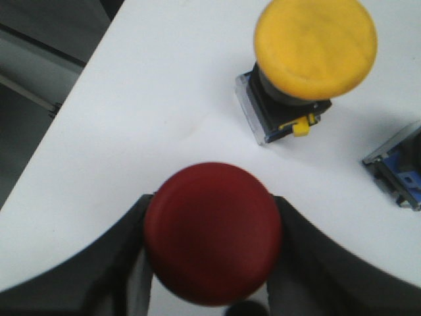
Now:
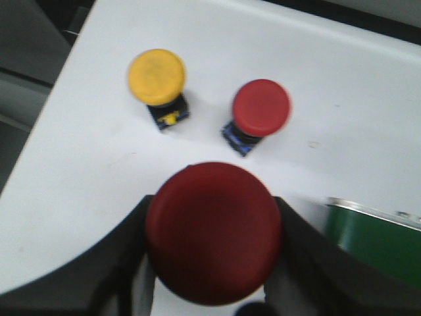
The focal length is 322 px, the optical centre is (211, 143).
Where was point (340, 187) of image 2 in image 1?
out of view
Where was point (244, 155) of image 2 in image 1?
[411, 204]
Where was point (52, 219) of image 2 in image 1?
hidden
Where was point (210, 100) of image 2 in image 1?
[345, 101]
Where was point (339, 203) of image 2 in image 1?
out of view
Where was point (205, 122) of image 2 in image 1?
[335, 136]
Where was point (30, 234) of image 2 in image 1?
hidden
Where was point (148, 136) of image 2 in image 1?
[239, 148]
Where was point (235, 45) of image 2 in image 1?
[391, 17]
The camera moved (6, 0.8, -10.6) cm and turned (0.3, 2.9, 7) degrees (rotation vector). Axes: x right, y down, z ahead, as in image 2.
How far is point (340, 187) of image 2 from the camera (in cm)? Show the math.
Match in image 1: out of view, so can't triangulate
Estimated depth ≈ 26.6 cm
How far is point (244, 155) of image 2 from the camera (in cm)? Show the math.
Match in image 1: (411, 204)
Lens distortion: small
Without the rotation = (411, 204) rotated by (-0.3, -2.9, -7) degrees = (395, 181)
Disparity in x = 395 - 244 = 151 px
Pixels from centre = 395 - 211 = 184 px
Depth = (focal length * move right - pixels from centre * move ahead) / disparity = (322 * 6 - 184 * (-10.6)) / 151 = (1932 - (-1950.4)) / 151 = 3882.4 / 151 = 25.7 cm
